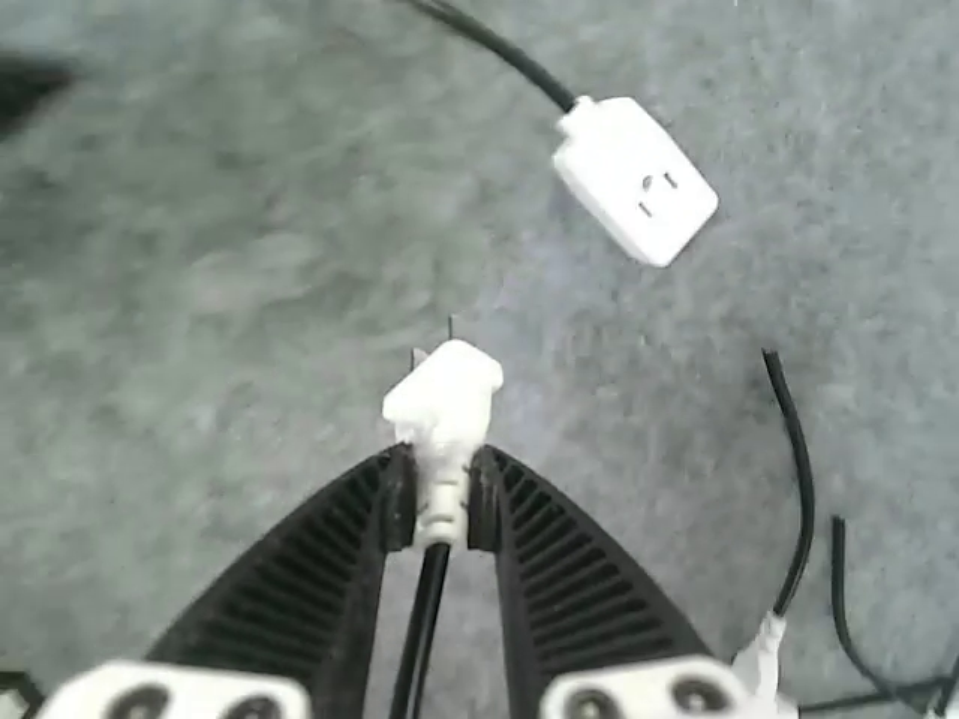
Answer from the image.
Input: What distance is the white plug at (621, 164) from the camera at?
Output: It's about 21.4cm away.
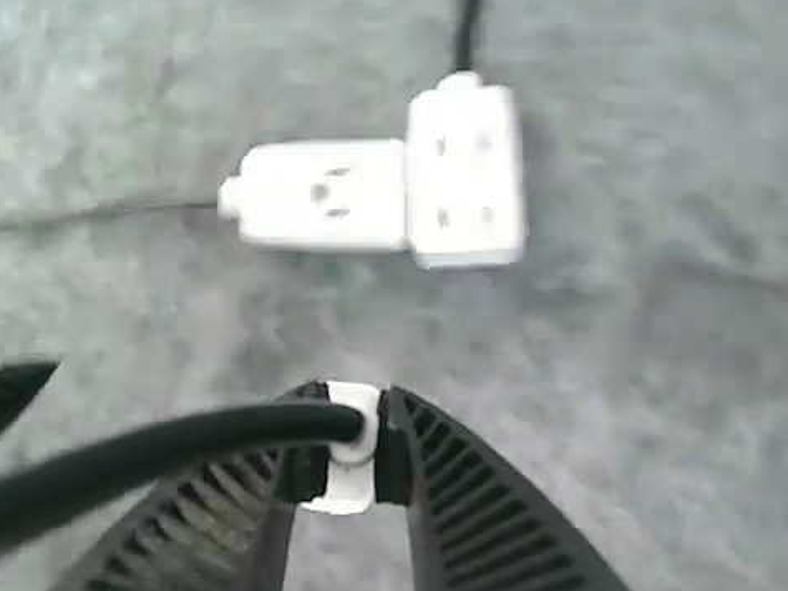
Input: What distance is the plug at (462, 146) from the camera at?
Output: It's about 21.0cm away.
